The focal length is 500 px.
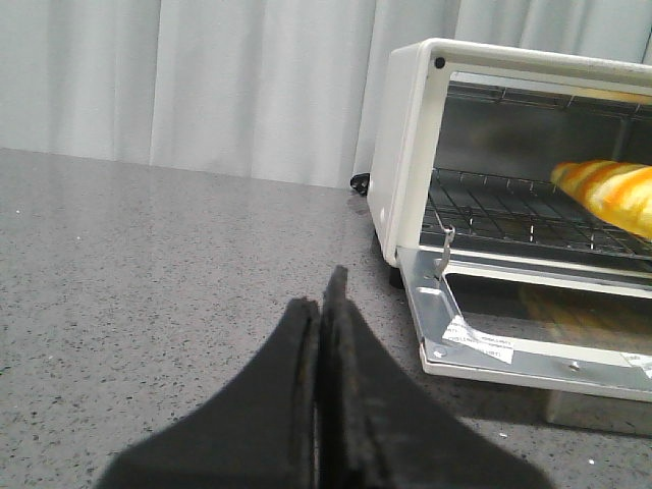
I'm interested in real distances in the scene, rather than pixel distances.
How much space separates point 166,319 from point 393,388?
28.4cm

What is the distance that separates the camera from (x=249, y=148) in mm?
768

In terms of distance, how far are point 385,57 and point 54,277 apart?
1.776 feet

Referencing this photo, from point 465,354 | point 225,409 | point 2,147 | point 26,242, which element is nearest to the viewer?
point 225,409

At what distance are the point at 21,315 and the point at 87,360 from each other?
0.071 meters

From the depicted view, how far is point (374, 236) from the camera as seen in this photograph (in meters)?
0.573

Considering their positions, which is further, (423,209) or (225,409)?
(423,209)

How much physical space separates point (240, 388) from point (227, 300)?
305mm

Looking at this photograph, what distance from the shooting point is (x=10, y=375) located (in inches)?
10.35

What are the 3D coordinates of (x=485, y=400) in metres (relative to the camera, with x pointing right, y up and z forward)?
(0.092, -0.104, 0.292)

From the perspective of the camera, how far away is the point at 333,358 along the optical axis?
10.0cm

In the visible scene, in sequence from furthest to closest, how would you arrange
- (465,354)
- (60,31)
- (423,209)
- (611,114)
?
(60,31)
(611,114)
(423,209)
(465,354)

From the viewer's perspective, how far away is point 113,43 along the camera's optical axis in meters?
0.713

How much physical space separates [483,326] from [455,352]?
12.0 centimetres

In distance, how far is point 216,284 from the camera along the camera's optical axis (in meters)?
0.397

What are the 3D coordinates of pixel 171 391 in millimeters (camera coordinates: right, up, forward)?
(-82, -90, 265)

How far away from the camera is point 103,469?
212 millimetres

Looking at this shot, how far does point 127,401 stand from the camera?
10.01 inches

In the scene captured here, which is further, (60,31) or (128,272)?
(60,31)

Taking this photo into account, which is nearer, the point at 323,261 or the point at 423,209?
the point at 423,209

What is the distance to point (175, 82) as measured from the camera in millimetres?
732

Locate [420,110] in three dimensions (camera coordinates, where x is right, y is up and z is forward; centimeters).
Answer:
(7.0, 8.3, 37.2)

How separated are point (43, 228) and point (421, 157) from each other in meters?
0.353
